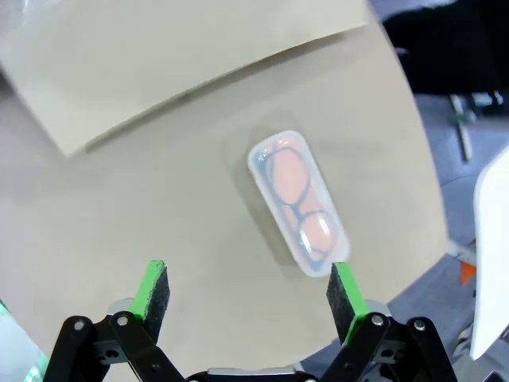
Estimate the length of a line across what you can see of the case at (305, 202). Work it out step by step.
Real span ~ 6.7 cm
Edges: (274, 218), (328, 191)
Span in pixels = sqrt((328 - 274)**2 + (218 - 191)**2) = 60 px
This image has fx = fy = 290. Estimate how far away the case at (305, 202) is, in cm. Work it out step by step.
Distance = focal length * real span / span in pixels = 290 * 6.7 / 60 = 32.4 cm
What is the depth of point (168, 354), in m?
0.32
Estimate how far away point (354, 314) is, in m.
0.10
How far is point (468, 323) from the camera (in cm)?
152.0
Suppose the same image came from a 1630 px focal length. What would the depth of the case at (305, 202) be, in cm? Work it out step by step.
Distance = focal length * real span / span in pixels = 1630 * 6.7 / 60 = 182.0 cm
